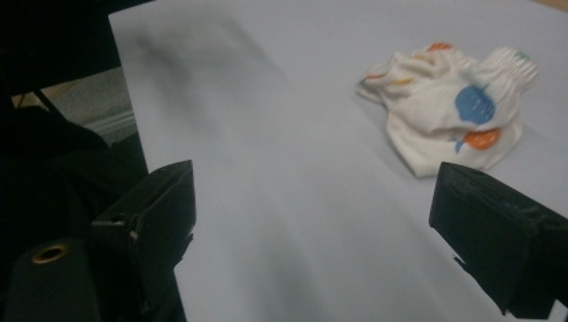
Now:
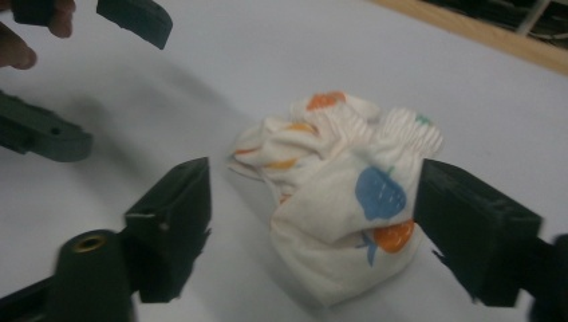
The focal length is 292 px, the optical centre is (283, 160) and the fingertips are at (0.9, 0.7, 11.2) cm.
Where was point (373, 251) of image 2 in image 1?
[460, 145]
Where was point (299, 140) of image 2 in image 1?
[418, 65]
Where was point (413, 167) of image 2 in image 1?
[505, 86]
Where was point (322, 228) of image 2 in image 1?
[425, 121]
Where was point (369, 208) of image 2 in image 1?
[463, 113]
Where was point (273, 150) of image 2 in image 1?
[397, 72]
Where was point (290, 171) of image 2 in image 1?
[407, 85]
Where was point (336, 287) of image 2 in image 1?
[427, 162]
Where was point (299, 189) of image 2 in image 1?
[412, 95]
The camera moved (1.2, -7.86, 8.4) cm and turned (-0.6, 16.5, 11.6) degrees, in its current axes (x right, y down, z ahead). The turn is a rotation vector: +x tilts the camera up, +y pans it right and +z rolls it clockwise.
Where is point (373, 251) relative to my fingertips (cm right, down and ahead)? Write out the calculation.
In image 1: (460, 145)
Lens distortion: small
Corrected for the turn = (460, 145) rotated by (0.6, -16.5, -11.6) degrees = (354, 120)
Parallax in y = 120 − 251 = -131 px
Pixels from centre = 120 − 160 = -40 px
Depth = (focal length × move down − pixels from centre × move ahead) ÷ parallax = (292 × (-7.86) − (-40) × 8.4) ÷ (-131) = (-2295.12 − (-336)) ÷ (-131) = -1959.12 ÷ (-131) = 15.0 cm
Right of the camera = (x − centre x) × depth ÷ focal length = (373 − 283) × 15.0 ÷ 292 = 4.6 cm
Down from the camera = (y − centre y) × depth ÷ focal length = (251 − 160) × 15.0 ÷ 292 = 4.7 cm
From the fingertips = (right, down, depth) − fingertips = (4.6, 4.7, 15.0) − (0.9, 0.7, 11.2) = (3.7, 4.0, 3.8) cm
Would closing now pinch that exact spot? no
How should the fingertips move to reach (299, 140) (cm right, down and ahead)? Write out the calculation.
In image 1: (418, 65)
Lens distortion: small
Corrected for the turn = (418, 65) rotated by (0.6, -16.5, -11.6) degrees = (307, 53)
Parallax in y = 53 − 140 = -87 px
Pixels from centre = 53 − 160 = -107 px
Depth = (focal length × move down − pixels from centre × move ahead) ÷ parallax = (292 × (-7.86) − (-107) × 8.4) ÷ (-87) = (-2295.12 − (-898.8)) ÷ (-87) = -1396.32 ÷ (-87) = 16.0 cm
Right of the camera = (x − centre x) × depth ÷ focal length = (299 − 283) × 16.0 ÷ 292 = 0.9 cm
Down from the camera = (y − centre y) × depth ÷ focal length = (140 − 160) × 16.0 ÷ 292 = -1.1 cm
From the fingertips = (right, down, depth) − fingertips = (0.9, -1.1, 16.0) − (0.9, 0.7, 11.2) = (0.0, -1.8, 4.8) cm
Would closing now pinch that exact spot? no
